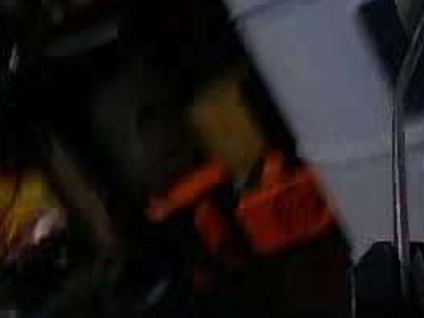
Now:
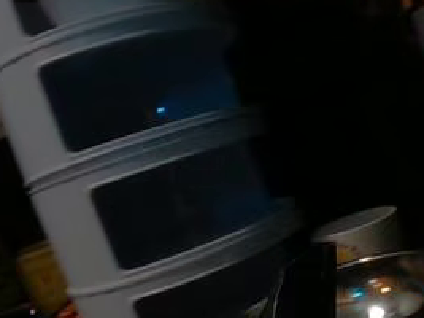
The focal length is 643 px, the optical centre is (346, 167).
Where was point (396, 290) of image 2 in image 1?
out of view
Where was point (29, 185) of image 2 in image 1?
[244, 14]
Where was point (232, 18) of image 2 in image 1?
out of view
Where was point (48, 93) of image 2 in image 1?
out of view
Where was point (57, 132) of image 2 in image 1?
out of view
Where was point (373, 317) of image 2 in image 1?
out of view
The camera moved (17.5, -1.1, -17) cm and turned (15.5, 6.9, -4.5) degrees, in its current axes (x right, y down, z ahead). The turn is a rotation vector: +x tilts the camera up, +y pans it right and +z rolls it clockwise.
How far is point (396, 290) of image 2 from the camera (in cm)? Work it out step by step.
Match in image 1: out of view, so can't triangulate
Estimated depth ≈ 41.0 cm
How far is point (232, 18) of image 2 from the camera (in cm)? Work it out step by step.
Match in image 1: out of view, so can't triangulate
Estimated depth ≈ 61.1 cm
